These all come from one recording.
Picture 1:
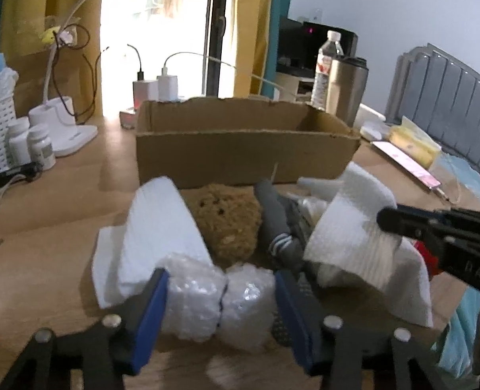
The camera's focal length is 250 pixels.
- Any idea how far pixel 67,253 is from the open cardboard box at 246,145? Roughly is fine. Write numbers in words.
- eight inches
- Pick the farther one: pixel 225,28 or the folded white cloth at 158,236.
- pixel 225,28
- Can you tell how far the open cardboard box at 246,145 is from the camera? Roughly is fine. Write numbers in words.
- nine inches
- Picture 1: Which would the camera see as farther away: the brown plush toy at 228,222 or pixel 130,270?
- the brown plush toy at 228,222
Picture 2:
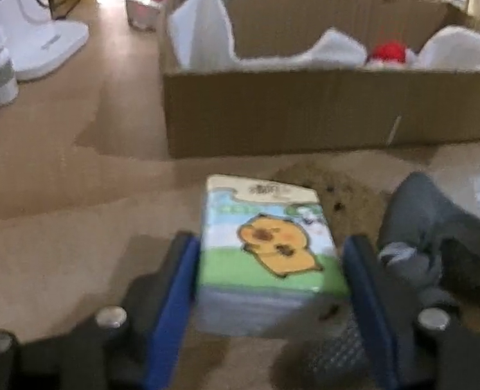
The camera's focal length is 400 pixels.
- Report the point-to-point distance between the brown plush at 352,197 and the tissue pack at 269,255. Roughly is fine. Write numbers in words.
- three inches
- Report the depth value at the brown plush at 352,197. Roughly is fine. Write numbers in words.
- seven inches
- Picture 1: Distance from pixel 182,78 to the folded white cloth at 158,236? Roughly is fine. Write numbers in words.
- seventy-two inches
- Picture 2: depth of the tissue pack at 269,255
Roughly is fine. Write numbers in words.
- five inches
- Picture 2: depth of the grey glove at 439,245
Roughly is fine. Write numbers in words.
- seven inches
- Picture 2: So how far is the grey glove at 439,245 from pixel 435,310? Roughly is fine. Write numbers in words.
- four inches
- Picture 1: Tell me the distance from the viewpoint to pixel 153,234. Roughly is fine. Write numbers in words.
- six inches
